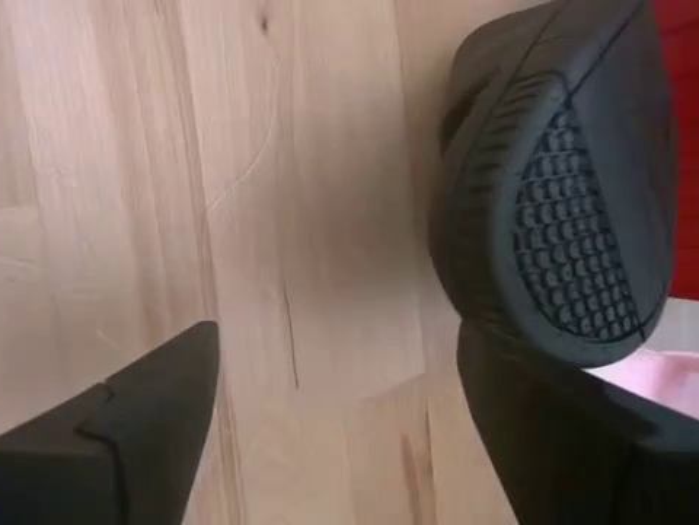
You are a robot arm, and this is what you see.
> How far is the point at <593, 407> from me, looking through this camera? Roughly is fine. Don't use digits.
Three inches
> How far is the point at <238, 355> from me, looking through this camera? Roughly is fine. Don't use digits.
Six inches
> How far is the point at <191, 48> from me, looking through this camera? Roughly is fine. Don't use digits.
Six inches
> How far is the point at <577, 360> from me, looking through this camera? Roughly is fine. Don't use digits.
Six inches
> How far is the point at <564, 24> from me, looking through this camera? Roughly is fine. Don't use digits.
Six inches
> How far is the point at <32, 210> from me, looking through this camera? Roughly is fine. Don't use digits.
Five inches
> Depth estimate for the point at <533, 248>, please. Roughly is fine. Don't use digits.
Five inches
